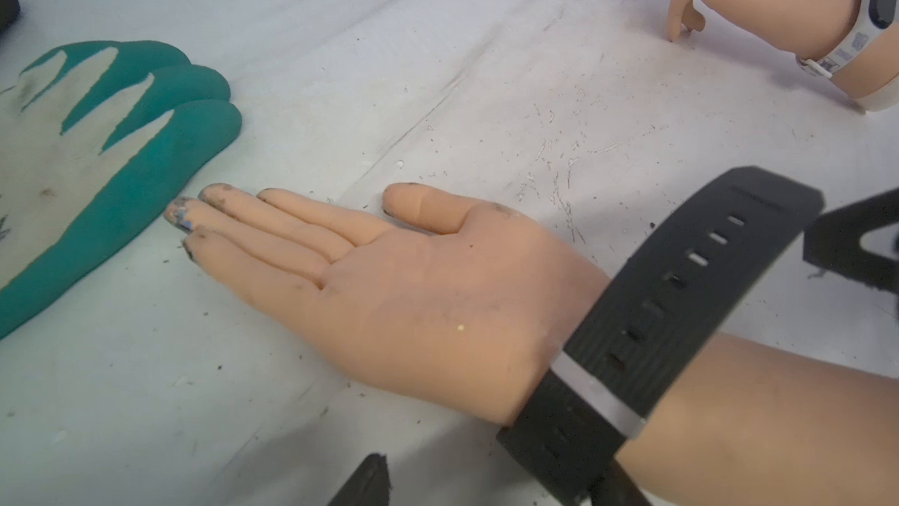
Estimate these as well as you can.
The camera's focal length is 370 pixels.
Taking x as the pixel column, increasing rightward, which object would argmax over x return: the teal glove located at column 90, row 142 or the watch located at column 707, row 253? the watch
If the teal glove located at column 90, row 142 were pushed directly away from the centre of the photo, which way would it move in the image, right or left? left
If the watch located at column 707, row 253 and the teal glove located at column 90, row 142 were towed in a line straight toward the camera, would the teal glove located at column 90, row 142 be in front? no
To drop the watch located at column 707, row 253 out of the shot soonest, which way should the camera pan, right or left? left
